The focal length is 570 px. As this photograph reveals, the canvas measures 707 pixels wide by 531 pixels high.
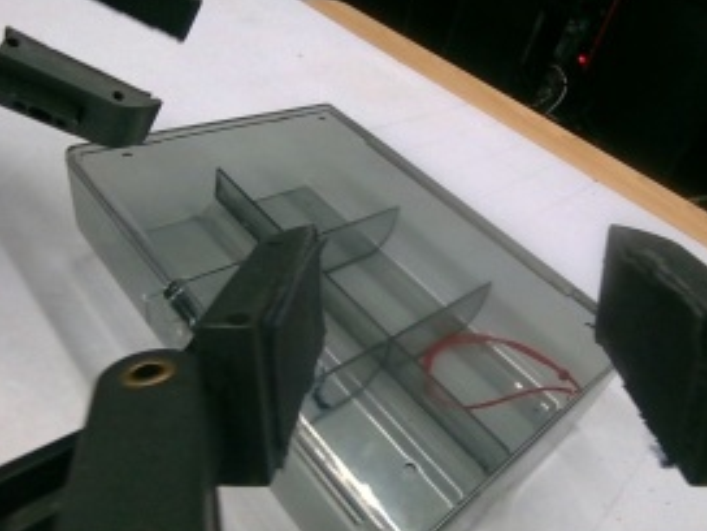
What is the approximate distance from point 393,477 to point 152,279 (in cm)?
10.1

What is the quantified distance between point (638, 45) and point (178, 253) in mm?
1832

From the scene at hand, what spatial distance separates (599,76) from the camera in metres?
1.845

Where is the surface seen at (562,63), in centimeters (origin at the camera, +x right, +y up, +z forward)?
(70.0, 67.5, 180.9)

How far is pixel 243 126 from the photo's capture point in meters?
0.258

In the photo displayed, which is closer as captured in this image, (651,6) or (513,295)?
(513,295)

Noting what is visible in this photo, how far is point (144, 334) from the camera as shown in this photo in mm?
220

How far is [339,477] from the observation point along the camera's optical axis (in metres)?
0.139

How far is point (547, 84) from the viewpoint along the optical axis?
5.966ft

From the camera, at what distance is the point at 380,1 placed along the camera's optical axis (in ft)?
4.645

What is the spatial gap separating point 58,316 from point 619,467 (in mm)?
218

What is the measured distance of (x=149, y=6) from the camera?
0.673 feet

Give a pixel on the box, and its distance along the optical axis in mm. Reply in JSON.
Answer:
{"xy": [349, 303], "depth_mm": 230}

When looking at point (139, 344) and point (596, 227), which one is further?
point (596, 227)

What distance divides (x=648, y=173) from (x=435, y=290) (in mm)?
1577

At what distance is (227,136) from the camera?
10.05 inches

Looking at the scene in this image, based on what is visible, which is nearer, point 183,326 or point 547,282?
point 183,326

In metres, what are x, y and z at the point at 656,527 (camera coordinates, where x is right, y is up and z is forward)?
(0.108, -0.093, 0.192)
